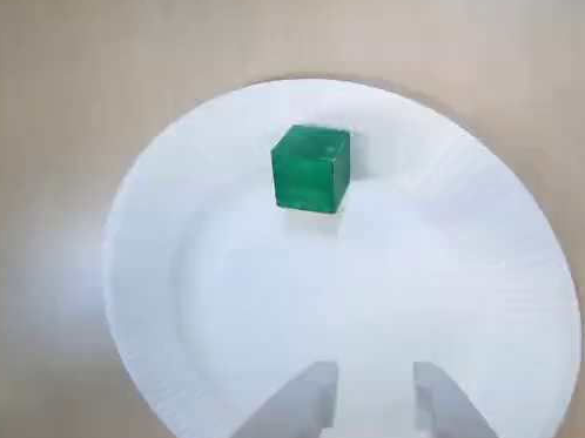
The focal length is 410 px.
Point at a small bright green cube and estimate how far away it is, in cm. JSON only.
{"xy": [310, 167], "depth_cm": 12.7}
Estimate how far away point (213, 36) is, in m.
0.15
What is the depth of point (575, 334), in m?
0.14
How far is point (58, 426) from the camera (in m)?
0.23
